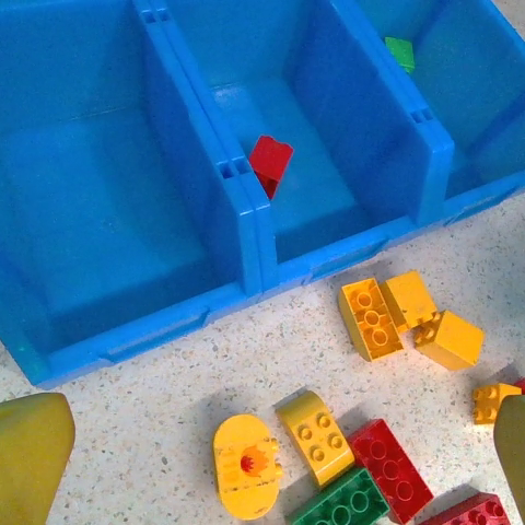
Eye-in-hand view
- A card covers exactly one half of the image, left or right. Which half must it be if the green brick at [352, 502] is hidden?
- Right
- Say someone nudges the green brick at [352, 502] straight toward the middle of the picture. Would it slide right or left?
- Left
